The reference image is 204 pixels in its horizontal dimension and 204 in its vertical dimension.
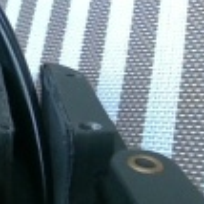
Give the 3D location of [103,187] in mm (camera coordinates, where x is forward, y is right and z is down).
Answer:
(74, 0, 15)

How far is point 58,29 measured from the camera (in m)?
0.20

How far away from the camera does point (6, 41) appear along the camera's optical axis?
0.313ft

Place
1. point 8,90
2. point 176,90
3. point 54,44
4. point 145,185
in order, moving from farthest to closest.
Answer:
point 54,44, point 176,90, point 8,90, point 145,185

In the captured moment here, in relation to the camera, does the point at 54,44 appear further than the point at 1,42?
Yes

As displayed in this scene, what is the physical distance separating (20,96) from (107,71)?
89mm

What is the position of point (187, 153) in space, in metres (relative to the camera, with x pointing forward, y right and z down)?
(0.151, 0.027, 0.017)

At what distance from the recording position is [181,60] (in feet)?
0.54

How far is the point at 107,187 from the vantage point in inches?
2.86

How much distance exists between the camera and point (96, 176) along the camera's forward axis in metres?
0.08

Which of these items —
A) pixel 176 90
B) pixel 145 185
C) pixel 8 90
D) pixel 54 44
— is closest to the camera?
pixel 145 185

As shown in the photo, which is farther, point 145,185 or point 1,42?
point 1,42

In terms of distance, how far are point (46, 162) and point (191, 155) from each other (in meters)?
0.07

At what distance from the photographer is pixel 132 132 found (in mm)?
163

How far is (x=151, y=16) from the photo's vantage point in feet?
0.58

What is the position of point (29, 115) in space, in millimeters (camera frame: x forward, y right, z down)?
(90, -16, 3)

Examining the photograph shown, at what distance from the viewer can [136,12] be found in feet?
0.59

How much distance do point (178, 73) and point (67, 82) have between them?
0.260ft

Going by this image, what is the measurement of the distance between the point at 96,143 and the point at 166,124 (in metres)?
0.09

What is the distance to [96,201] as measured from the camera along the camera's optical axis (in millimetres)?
77

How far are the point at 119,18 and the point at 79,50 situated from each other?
22 millimetres
